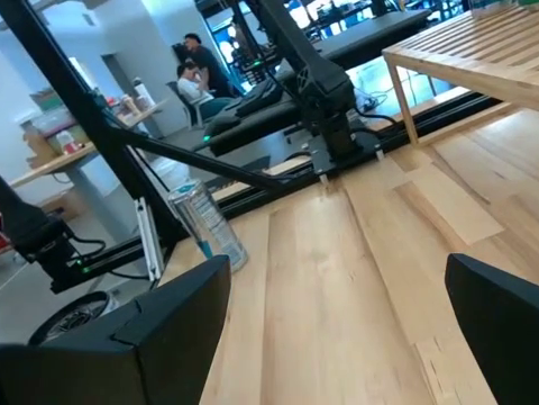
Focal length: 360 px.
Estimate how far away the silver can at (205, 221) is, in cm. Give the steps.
Actual size ≈ 13.6 cm
Edge pixels: (181, 185), (236, 269)
Apparent size = √((236 − 181)² + (269 − 185)²) = 100 px
Depth = focal length × actual size ÷ apparent size = 360 × 13.6 ÷ 100 = 49.0 cm
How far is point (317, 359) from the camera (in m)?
0.328
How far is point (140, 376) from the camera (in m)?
0.060
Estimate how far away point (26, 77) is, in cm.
324.5
